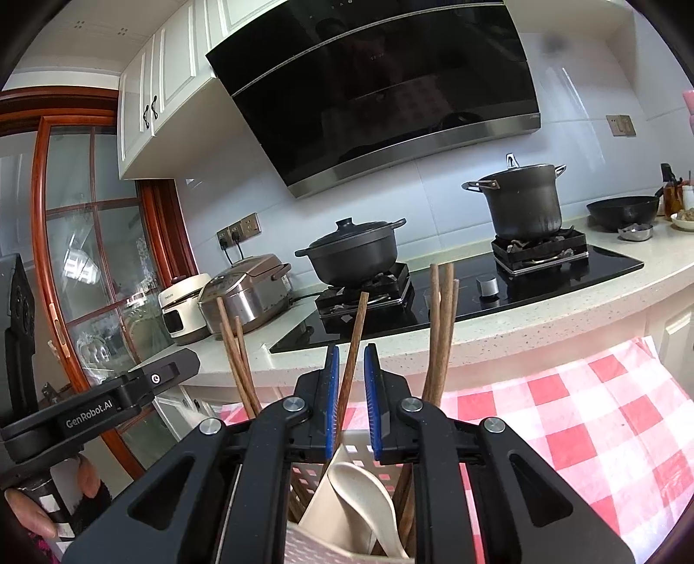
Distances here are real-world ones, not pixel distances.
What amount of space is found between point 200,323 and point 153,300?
25.81 inches

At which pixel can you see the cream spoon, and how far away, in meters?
(369,508), 0.131 meters

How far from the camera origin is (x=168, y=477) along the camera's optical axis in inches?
1.80

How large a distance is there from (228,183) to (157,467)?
4.153 feet

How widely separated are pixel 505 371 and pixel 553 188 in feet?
1.393

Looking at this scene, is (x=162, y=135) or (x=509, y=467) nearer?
(x=509, y=467)

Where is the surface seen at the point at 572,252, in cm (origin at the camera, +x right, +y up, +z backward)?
(49.8, 7.6, -43.9)

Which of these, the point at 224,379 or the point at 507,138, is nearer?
the point at 224,379

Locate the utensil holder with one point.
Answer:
(312,547)

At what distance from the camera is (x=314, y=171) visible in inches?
32.66

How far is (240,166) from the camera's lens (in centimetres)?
104.1

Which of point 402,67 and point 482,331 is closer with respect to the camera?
point 482,331

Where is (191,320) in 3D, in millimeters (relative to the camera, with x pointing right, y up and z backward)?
(-600, -129, -888)

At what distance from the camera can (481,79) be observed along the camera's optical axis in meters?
0.537

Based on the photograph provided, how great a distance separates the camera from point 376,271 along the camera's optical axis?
63.4 cm

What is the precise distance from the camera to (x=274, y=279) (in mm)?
882

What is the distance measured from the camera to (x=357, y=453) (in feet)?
0.563

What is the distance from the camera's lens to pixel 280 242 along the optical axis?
1084 mm

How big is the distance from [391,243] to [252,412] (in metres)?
0.532
